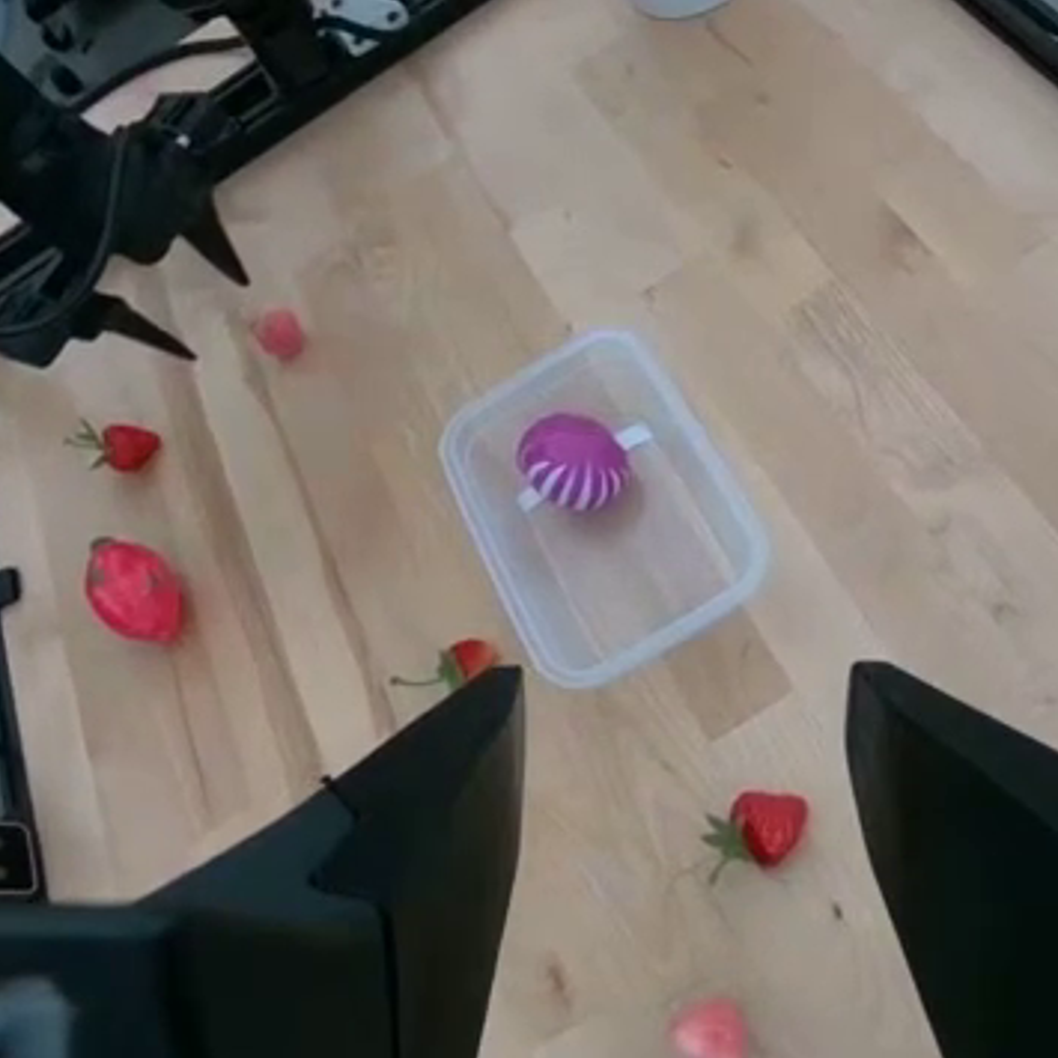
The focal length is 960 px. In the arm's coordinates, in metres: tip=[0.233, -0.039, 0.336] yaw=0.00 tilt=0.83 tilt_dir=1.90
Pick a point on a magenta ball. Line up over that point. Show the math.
Magenta ball: at (570, 457)
Where the gripper would land: (884, 895)
Error right in the image: about -0.126 m
Error up in the image: about 0.207 m
Image right, in the arm's axes = (cos(yaw), sin(yaw)) = (cos(0.00), sin(0.00)) = (1.000, 0.000)
Image up, in the arm's axes = (-sin(yaw), cos(yaw)) = (0.000, 1.000)
Move = error right * image right + error up * image up = -0.126 * (1.000, 0.000) + 0.207 * (0.000, 1.000) = (-0.126, 0.207) m
New position = tip + move = (0.233, -0.039) + (-0.126, 0.207) = (0.107, 0.168) m
Length of the move = sqrt((-0.126)^2 + 0.207^2) = 0.242 m
Already lined up (within 0.02 m)? 0.242 >= 0.02, so no
